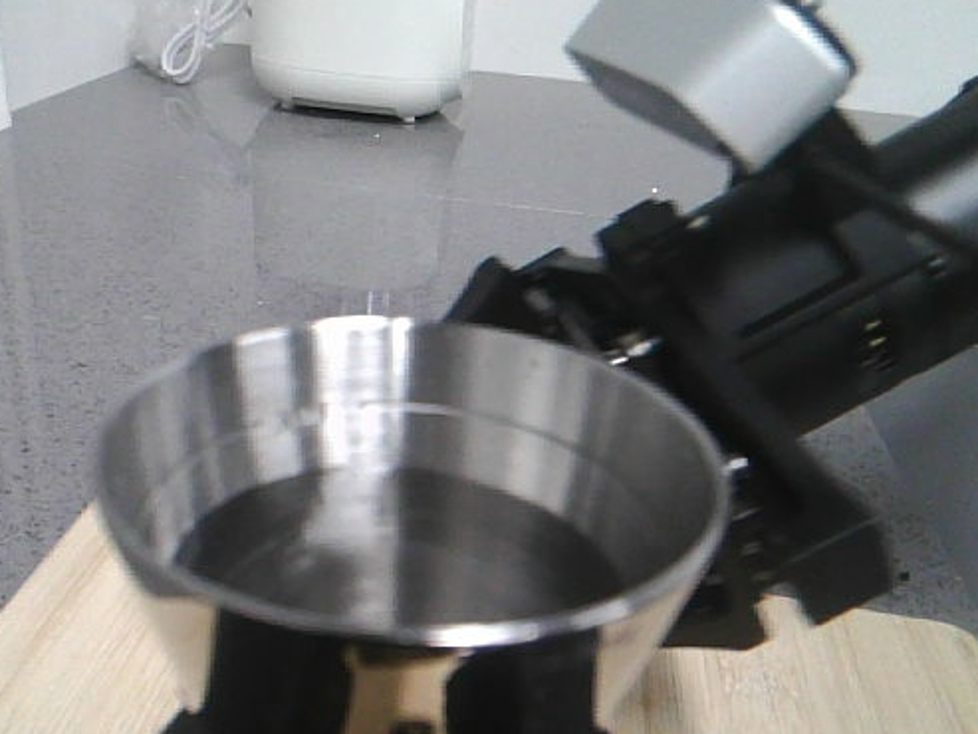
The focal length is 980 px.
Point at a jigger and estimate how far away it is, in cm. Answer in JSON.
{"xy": [437, 534], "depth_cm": 9.7}
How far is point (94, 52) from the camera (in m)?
0.992
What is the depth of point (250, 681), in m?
0.062
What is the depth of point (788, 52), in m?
0.193
